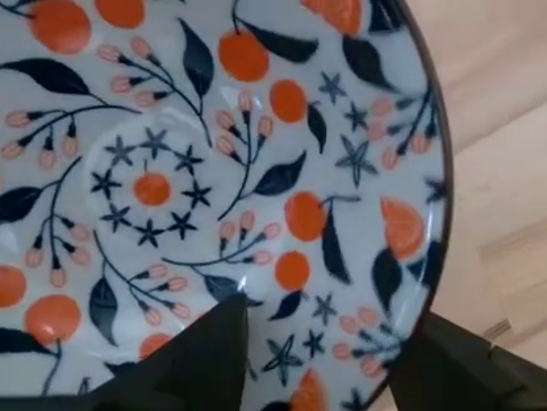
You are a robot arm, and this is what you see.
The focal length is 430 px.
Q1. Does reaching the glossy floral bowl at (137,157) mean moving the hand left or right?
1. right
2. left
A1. 2.

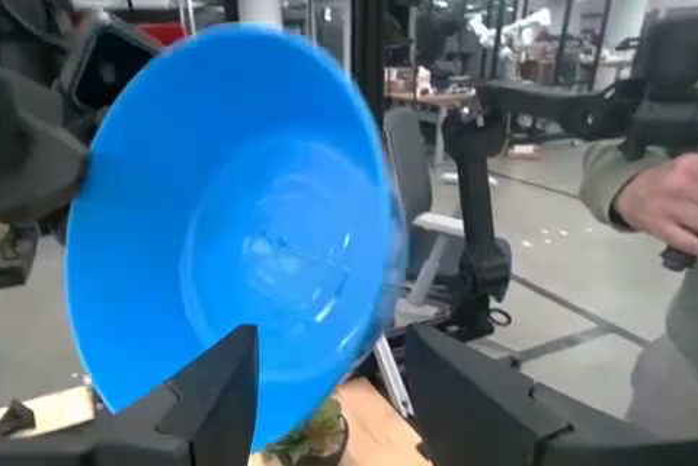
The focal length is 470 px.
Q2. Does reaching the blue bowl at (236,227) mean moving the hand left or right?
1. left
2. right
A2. 1.

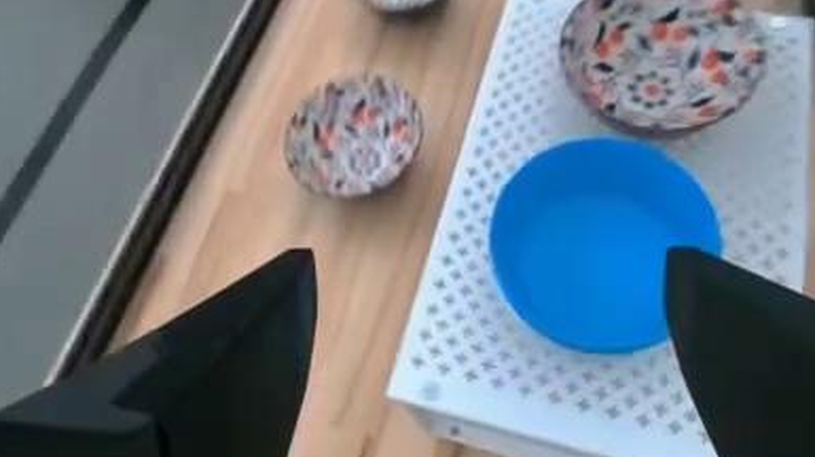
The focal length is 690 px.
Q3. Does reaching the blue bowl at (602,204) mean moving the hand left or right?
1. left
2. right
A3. 2.

